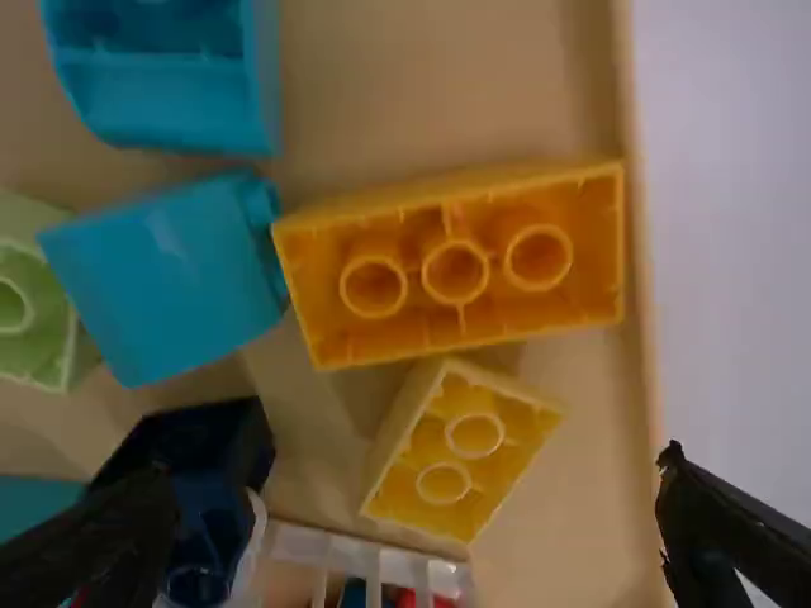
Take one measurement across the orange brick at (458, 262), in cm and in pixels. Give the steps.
Actual span ≈ 6.6 cm
Edges: (291, 293), (624, 233)
Apparent span = √((624 - 291)² + (293 - 233)²) = 338 px
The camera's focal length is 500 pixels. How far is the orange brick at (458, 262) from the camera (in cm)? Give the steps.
Distance from the camera = focal length · actual span / apparent span = 500 · 6.6 / 338 = 9.8 cm
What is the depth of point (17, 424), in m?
0.14
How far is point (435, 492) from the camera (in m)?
0.12
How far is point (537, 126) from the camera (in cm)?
11.0
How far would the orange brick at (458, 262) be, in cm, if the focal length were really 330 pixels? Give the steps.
Distance from the camera = focal length · actual span / apparent span = 330 · 6.6 / 338 = 6.4 cm
